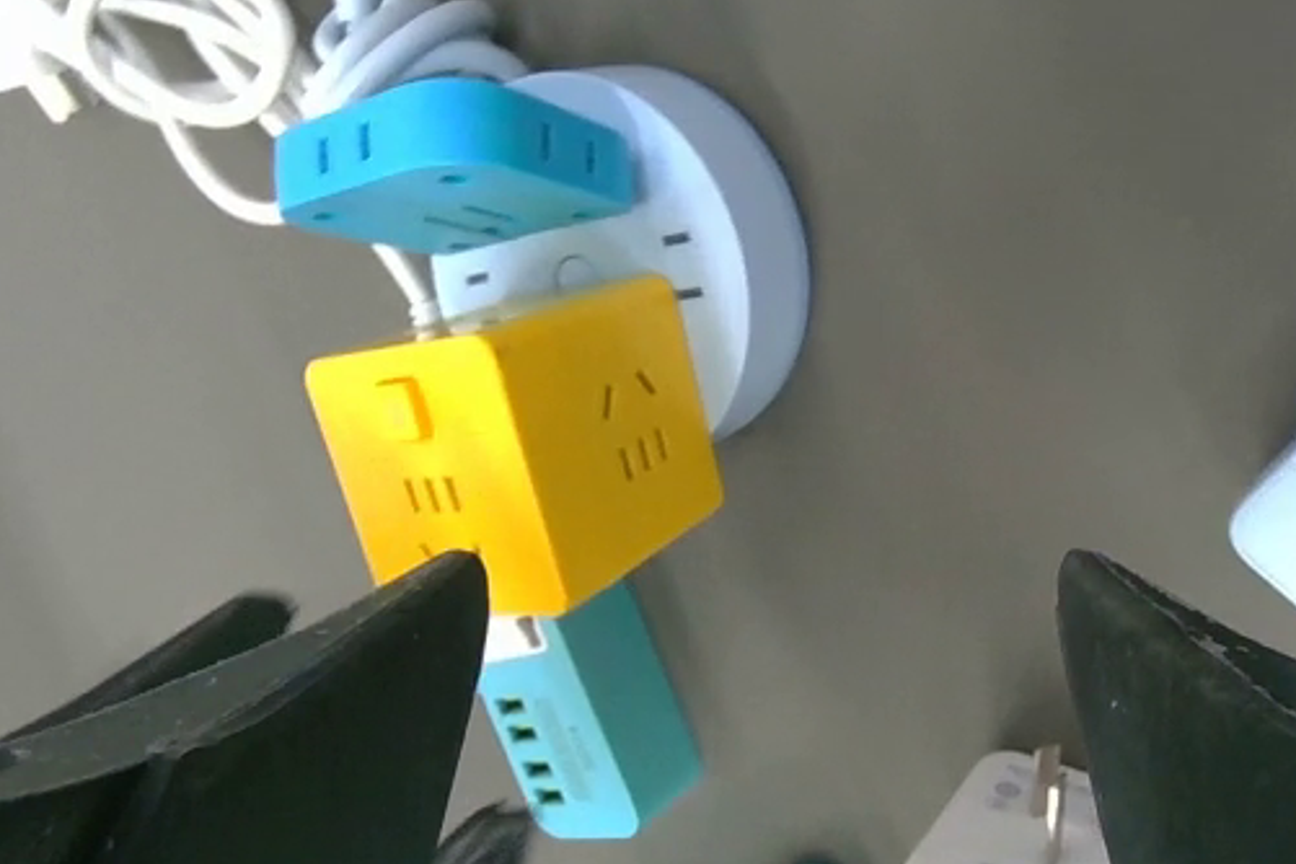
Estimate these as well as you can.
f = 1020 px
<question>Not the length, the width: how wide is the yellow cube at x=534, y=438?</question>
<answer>8 cm</answer>
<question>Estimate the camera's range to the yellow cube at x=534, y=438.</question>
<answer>19 cm</answer>
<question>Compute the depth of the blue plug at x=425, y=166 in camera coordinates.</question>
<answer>19 cm</answer>
